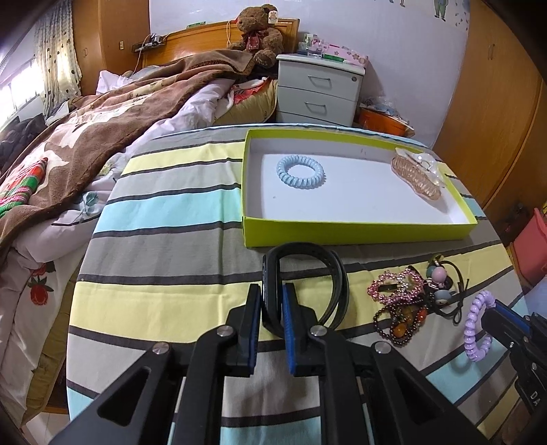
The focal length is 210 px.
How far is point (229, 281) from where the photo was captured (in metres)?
0.150

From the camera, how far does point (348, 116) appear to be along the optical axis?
32.23 inches

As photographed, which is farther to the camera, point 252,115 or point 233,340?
point 252,115

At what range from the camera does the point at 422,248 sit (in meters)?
0.176

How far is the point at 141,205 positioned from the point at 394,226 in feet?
0.809

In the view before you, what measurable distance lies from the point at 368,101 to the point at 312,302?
4.426ft

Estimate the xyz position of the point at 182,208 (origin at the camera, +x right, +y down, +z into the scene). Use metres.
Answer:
(-0.087, -0.026, 0.192)

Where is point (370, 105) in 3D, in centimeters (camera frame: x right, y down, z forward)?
(60.3, -77.8, 98.5)

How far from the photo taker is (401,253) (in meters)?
0.172

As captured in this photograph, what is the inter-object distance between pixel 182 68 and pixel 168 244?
1.185m

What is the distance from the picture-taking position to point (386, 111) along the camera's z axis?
0.954 meters

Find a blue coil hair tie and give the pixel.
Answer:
(300,171)

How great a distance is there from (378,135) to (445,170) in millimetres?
155

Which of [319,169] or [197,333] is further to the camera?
[319,169]

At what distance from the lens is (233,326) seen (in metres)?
0.081

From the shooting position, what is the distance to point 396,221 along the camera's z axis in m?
0.193

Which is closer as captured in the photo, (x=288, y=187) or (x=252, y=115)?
(x=288, y=187)

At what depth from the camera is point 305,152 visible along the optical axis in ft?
0.836

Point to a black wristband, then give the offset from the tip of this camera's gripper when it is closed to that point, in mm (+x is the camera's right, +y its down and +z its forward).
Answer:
[337, 284], offset (44, -2, 1)
